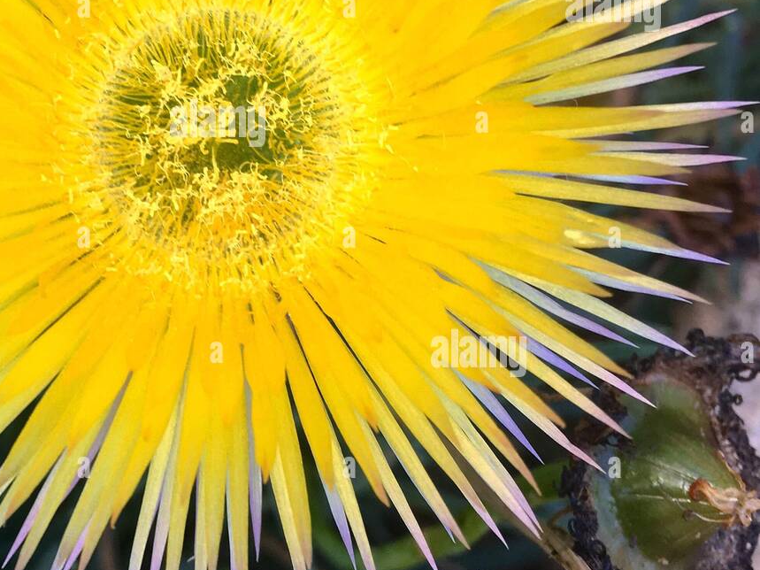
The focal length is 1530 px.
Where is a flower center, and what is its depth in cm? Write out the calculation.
Location: (218, 146)
Endpoints: (216, 281), (218, 9)
Span in the image = sqrt((218 - 216)^2 + (281 - 9)^2) = 272 px
True span ≈ 2.3 cm
Distance = focal length * true span / span in the image = 1530 * 2.3 / 272 = 12.9 cm
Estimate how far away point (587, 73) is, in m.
0.11
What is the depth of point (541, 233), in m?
0.11
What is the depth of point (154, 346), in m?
0.12
